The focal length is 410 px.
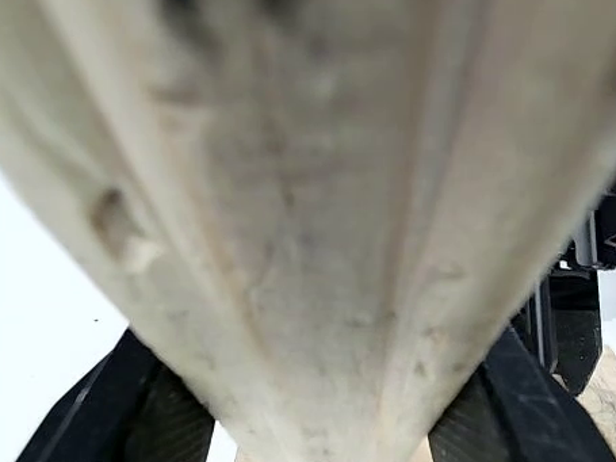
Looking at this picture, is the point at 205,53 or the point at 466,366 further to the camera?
the point at 466,366

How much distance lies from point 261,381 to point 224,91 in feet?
0.14

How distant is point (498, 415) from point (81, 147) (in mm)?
60

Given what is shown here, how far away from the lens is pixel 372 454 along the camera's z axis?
0.07 metres

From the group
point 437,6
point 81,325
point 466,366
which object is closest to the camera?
point 437,6

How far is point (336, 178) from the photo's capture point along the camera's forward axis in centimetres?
4.3

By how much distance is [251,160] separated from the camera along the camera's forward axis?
1.65 inches

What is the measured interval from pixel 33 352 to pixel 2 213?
15.8 cm

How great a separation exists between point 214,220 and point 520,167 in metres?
0.03

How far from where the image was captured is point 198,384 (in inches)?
2.63

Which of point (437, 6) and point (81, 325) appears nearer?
point (437, 6)

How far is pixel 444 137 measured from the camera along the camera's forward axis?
0.04 metres

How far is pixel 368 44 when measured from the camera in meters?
0.04

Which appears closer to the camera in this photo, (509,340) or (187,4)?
(187,4)

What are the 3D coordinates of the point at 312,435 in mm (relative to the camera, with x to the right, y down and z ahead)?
(1, 35, 70)

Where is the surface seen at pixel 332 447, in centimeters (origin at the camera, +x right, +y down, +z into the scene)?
(0.4, 3.9, 7.2)

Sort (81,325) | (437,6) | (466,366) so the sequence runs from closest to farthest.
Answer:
(437,6)
(466,366)
(81,325)

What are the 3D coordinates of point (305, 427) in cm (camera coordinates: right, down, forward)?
(0.0, 3.3, 6.8)

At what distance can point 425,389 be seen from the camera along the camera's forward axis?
2.43 inches

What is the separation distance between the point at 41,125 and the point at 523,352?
0.07m

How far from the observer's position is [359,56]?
0.118 ft

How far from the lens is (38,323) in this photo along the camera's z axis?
27.5cm

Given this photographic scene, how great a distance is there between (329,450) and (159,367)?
34 millimetres
